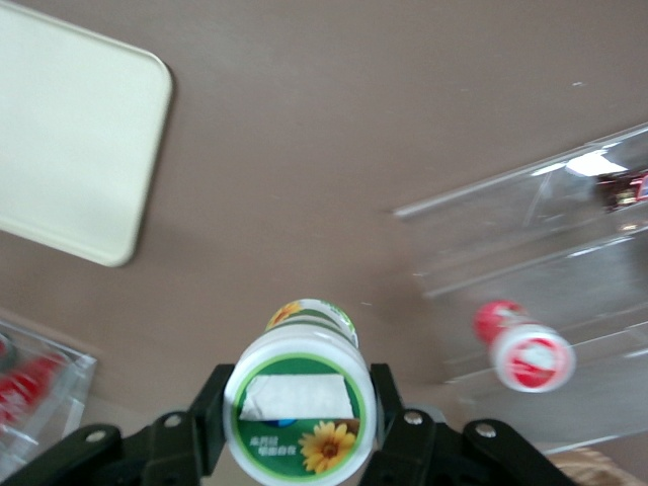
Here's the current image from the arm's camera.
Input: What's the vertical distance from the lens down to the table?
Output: 473 mm
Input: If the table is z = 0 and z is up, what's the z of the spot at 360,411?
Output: 353 mm
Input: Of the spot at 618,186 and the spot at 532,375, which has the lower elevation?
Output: the spot at 618,186
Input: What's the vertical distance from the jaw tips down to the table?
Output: 331 mm
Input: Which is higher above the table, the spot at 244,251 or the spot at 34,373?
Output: the spot at 34,373
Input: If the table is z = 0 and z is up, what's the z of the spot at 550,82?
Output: 0 mm
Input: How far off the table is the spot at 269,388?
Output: 354 mm
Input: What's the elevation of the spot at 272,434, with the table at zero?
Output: 356 mm
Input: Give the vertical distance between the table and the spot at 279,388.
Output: 353 mm
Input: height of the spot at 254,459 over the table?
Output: 358 mm
